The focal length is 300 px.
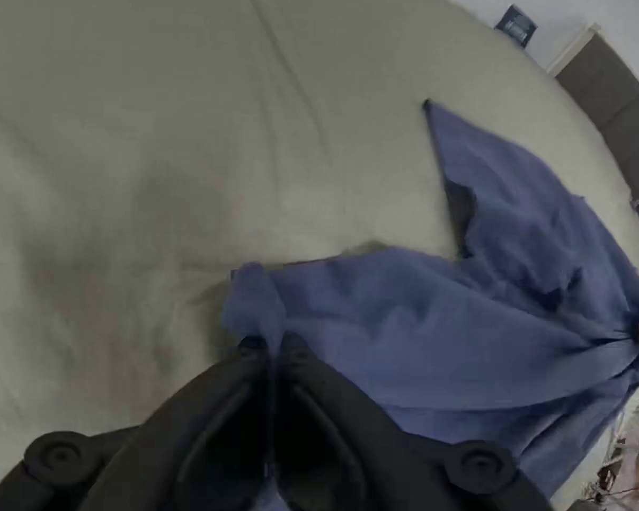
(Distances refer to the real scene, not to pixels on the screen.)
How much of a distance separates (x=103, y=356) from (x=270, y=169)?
0.422 feet

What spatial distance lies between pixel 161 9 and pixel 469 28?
70.1cm

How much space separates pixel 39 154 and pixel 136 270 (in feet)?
0.294

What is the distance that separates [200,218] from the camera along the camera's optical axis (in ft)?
0.449

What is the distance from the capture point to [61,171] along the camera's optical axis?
0.360 feet

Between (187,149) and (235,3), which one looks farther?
(235,3)

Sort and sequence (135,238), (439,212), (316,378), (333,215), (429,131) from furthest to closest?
1. (429,131)
2. (439,212)
3. (333,215)
4. (135,238)
5. (316,378)

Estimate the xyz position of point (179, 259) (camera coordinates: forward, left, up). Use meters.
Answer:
(0.128, 0.064, -0.003)

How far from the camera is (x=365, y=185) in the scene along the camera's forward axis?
186 millimetres

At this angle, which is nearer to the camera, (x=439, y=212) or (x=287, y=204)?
(x=287, y=204)

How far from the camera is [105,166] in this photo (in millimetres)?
121

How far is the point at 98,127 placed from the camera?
12.4cm

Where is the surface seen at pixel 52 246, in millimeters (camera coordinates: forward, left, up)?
(102, 122, -1)

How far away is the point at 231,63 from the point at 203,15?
0.074 m

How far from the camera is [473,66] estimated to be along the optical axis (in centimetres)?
38.1

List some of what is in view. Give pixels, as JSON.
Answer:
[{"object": "shirt", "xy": [482, 298]}]

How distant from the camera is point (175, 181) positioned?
0.136m

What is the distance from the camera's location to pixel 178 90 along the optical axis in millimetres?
152
